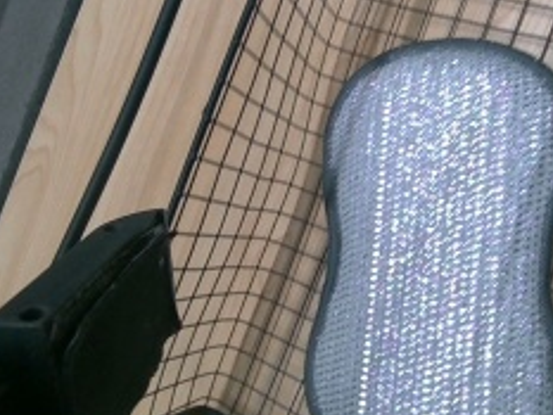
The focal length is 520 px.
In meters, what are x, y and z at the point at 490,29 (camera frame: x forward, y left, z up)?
(0.203, -0.088, 0.074)

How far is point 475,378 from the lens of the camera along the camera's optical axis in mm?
173

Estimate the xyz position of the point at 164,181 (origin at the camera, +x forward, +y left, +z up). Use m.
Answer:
(0.279, 0.058, 0.014)

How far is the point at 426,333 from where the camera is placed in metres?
0.18

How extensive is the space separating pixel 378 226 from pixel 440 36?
0.09m

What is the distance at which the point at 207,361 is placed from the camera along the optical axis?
257 millimetres

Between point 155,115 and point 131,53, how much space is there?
4.4 centimetres

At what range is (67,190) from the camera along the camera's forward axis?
0.31m

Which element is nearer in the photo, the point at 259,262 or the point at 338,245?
the point at 338,245

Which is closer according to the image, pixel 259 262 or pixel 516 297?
pixel 516 297

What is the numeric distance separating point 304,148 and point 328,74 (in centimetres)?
3.6

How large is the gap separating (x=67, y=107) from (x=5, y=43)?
113.0cm

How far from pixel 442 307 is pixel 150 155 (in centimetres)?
17.4

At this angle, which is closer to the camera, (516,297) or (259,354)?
(516,297)

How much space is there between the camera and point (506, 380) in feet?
0.56

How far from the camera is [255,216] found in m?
0.25

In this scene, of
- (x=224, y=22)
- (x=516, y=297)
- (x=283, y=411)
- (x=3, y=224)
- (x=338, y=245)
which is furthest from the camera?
(x=3, y=224)

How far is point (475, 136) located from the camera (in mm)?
180

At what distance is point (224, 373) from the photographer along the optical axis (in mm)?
252

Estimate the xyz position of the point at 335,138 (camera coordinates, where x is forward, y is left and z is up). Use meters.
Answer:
(0.212, -0.025, 0.028)

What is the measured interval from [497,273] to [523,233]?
0.02 m

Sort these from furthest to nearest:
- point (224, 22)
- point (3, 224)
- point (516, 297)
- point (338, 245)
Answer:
point (3, 224)
point (224, 22)
point (338, 245)
point (516, 297)

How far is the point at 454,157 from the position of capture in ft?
0.60
